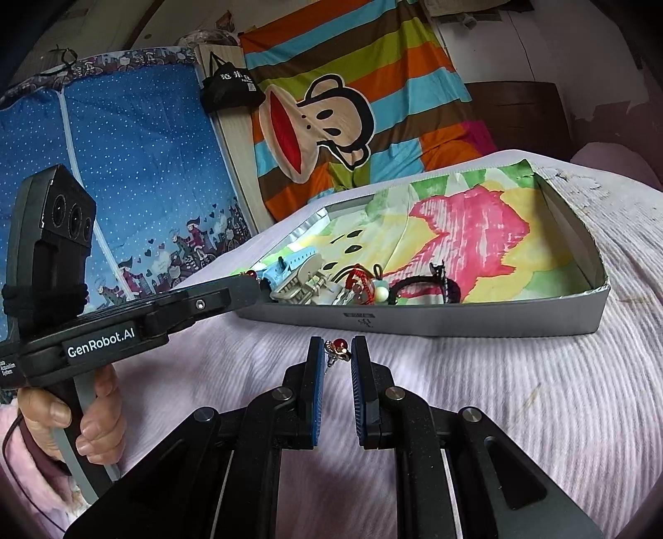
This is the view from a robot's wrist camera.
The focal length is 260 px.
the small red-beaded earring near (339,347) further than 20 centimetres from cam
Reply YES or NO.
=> NO.
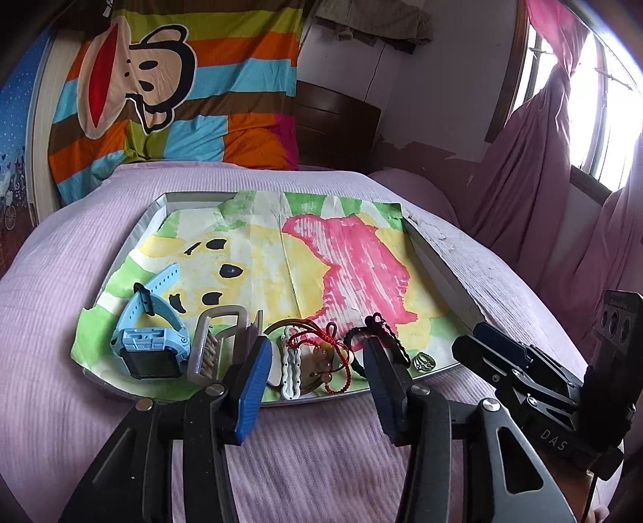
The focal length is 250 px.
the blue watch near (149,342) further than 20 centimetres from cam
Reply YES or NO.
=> NO.
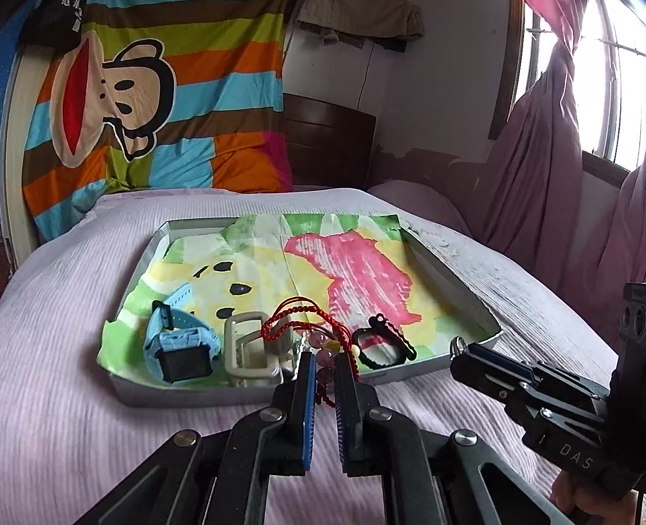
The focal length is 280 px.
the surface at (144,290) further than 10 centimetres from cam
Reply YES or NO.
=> YES.
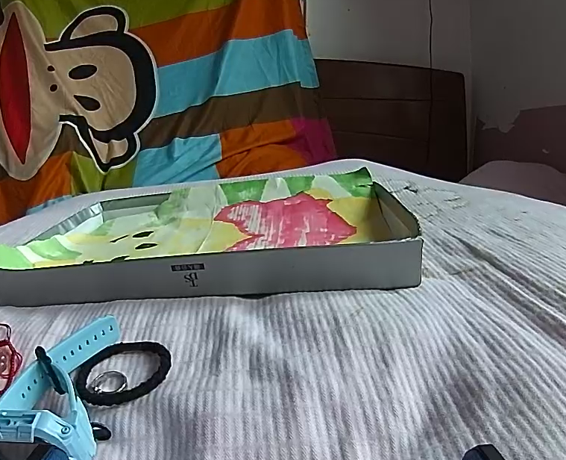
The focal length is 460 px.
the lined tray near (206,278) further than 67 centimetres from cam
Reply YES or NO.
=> NO.
